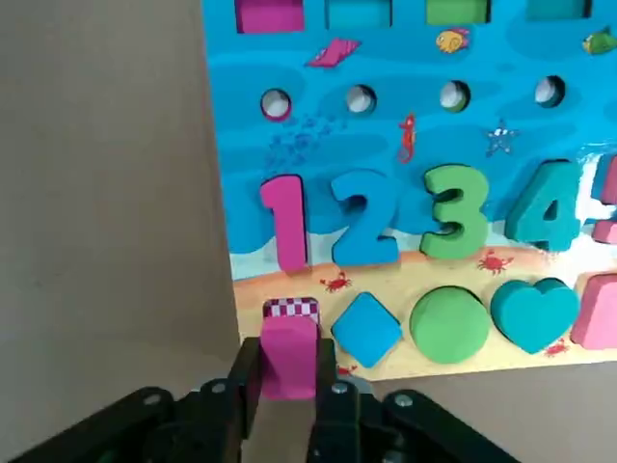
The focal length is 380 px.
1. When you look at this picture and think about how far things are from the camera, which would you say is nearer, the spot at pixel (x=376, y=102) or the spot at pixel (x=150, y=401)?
The spot at pixel (x=150, y=401).
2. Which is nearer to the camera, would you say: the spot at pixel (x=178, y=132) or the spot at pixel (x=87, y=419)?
The spot at pixel (x=87, y=419).
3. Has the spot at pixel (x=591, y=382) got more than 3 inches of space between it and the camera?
Yep.
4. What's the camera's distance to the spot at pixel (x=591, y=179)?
6.2 inches.
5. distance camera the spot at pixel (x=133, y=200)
6.2 inches.
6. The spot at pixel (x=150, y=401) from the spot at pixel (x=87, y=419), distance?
0.6 inches.
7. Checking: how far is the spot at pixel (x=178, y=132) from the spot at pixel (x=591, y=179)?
6.9 inches.
